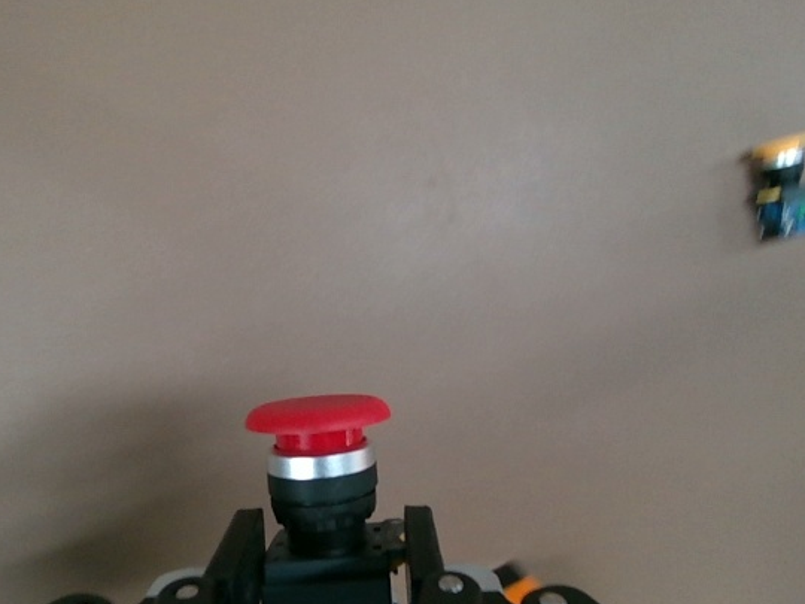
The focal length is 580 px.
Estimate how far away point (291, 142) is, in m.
0.44
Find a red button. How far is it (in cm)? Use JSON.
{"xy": [318, 425], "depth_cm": 14.5}
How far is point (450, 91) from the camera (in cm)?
45.4
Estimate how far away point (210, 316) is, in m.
0.44
